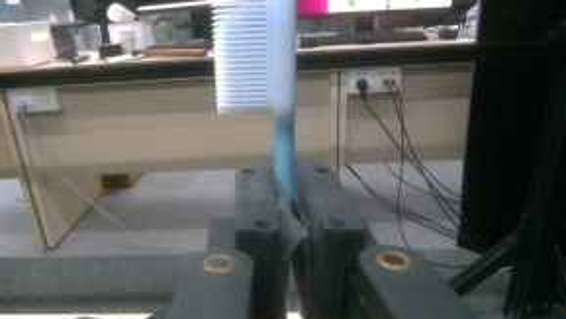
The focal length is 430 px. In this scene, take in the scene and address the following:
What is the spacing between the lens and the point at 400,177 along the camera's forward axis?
6.400 feet

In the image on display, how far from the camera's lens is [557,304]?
1188mm

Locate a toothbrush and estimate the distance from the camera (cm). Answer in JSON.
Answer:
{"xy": [271, 57], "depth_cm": 9.2}

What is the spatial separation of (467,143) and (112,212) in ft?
4.82

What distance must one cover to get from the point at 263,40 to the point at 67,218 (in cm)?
186.7

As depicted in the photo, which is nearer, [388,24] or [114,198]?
[388,24]

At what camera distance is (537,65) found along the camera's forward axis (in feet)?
3.27

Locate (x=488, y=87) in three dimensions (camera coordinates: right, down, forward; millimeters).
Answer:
(479, -170, 1048)

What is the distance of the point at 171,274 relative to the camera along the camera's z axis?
1.45 m

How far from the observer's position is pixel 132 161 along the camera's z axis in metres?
1.44

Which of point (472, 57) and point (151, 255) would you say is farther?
point (151, 255)

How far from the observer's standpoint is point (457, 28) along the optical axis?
1526 millimetres

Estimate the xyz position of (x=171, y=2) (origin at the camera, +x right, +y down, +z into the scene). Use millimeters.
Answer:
(-432, -604, 1611)

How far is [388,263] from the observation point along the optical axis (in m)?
0.07

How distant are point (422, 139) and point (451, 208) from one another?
0.41 m

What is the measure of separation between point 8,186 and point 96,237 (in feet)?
2.91

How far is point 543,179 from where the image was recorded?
1.03 m
